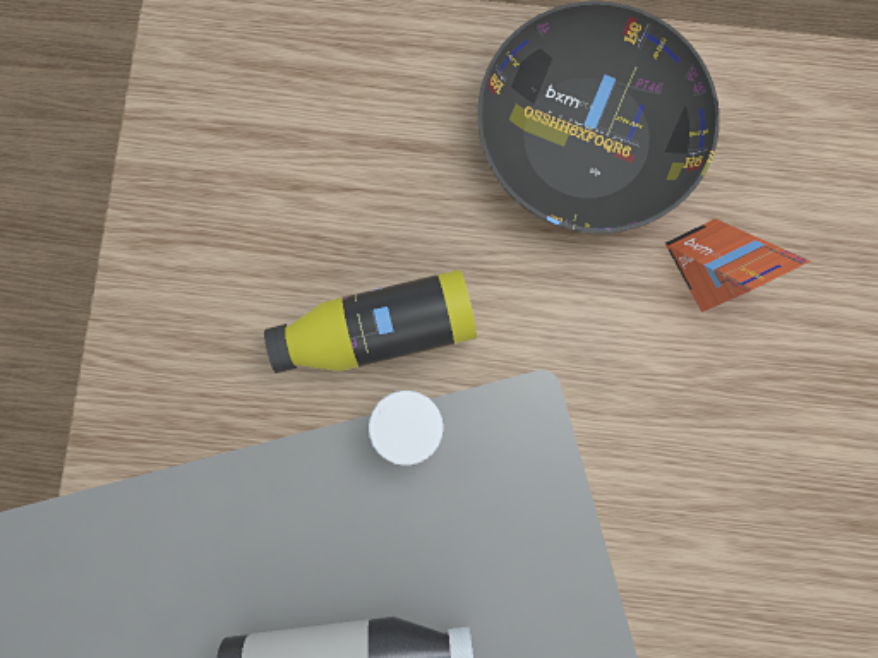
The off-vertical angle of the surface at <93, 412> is 90 degrees.
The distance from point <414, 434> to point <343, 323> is 82 millimetres.
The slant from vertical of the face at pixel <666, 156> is 54 degrees.
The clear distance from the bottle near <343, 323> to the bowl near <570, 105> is 57 millimetres.
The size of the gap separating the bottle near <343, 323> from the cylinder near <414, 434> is 22 millimetres.
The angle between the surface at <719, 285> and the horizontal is 89 degrees.
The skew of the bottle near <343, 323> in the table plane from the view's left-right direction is 14 degrees.
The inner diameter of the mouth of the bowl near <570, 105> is 153 millimetres.
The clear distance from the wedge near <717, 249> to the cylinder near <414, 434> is 191 millimetres.
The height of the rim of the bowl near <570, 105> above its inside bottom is 40 millimetres.
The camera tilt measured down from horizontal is 83 degrees.
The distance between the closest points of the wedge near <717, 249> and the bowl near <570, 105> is 29 millimetres.
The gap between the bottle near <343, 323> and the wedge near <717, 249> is 144 millimetres.
